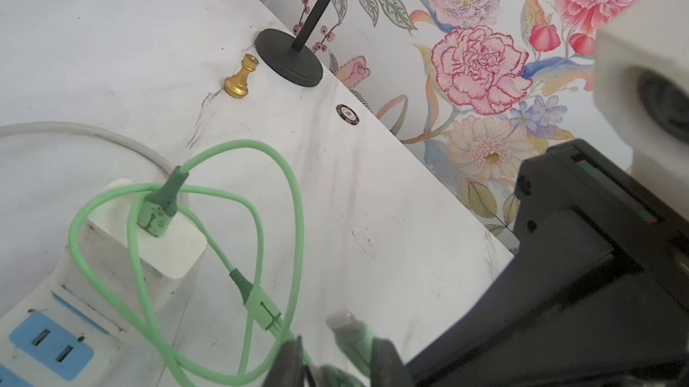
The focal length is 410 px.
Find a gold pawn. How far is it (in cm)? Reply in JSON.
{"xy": [235, 82], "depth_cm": 46.5}
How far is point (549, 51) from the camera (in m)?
0.621
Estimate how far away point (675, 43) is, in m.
0.067
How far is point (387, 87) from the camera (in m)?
0.746
